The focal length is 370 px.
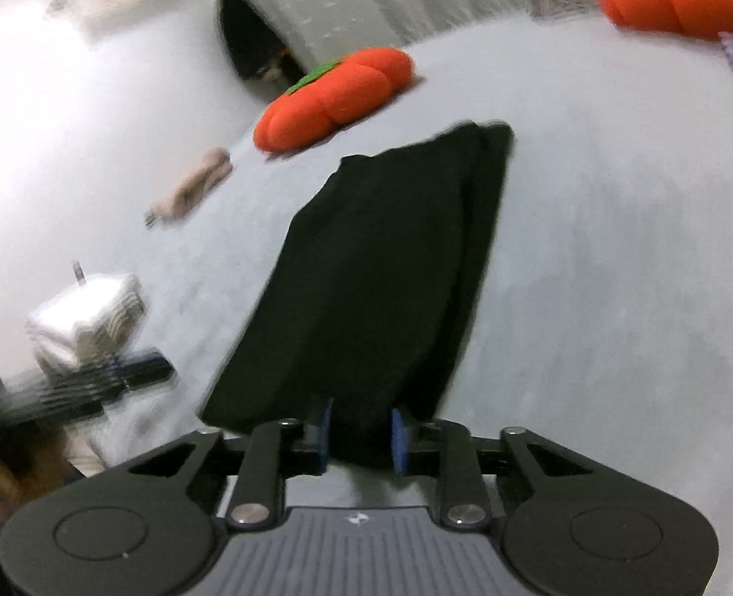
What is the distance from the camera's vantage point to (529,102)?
13.96 inches

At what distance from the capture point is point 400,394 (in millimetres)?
160

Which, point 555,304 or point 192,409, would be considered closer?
point 555,304

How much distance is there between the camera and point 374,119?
582 millimetres

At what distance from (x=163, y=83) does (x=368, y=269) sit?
2.468 meters

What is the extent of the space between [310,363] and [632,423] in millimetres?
161

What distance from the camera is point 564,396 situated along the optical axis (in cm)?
13.5

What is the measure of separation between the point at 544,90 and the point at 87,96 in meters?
2.280

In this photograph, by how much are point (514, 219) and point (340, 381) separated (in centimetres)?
15.3

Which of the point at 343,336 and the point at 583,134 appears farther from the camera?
the point at 583,134

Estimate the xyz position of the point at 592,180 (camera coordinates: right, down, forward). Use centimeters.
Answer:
(15.8, -8.4, 21.3)

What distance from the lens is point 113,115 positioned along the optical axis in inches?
61.79

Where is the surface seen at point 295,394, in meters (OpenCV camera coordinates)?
(-0.037, 0.050, 0.185)

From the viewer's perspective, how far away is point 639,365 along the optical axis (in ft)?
0.402

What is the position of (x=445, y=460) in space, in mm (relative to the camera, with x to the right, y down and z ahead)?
(18, 36, 75)

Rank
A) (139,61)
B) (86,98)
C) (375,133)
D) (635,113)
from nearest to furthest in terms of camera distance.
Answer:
1. (635,113)
2. (375,133)
3. (86,98)
4. (139,61)

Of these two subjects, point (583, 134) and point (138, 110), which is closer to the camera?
point (583, 134)

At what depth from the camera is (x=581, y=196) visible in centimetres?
20.9

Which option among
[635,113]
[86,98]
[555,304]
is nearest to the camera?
[555,304]

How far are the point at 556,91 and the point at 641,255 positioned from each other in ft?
0.991

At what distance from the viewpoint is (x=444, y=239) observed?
0.744 feet

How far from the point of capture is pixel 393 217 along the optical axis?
26.4cm

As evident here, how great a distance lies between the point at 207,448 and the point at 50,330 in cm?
55.1
